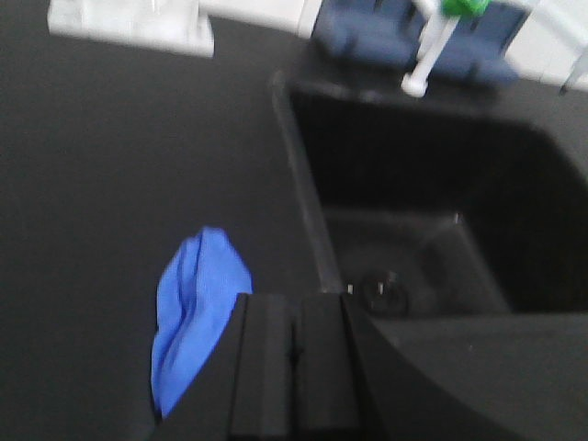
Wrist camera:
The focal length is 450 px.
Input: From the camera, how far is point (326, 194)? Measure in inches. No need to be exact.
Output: Roughly 34 inches.
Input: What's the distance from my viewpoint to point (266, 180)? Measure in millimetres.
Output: I'd say 536 millimetres.
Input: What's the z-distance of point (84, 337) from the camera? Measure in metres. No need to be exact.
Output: 0.35 metres or so.
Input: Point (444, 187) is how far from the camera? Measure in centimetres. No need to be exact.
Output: 91 centimetres, roughly.
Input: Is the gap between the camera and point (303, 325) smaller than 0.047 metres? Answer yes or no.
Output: No
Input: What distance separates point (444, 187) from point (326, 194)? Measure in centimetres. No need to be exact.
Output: The distance is about 24 centimetres.
